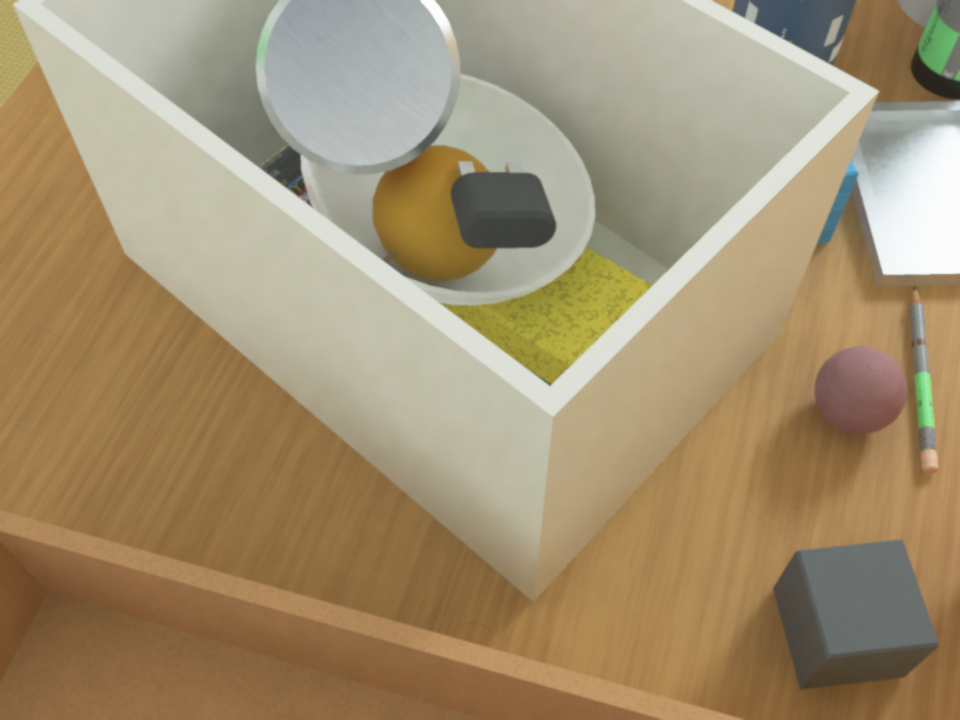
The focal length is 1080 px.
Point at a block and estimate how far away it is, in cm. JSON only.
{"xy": [853, 614], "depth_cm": 43.9}
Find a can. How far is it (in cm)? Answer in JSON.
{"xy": [358, 80], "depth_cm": 44.7}
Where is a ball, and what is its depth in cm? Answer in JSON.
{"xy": [860, 390], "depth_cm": 50.6}
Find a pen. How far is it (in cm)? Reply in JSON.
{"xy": [923, 386], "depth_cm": 54.4}
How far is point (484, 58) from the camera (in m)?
0.583
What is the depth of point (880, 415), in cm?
50.8
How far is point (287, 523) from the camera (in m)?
0.513
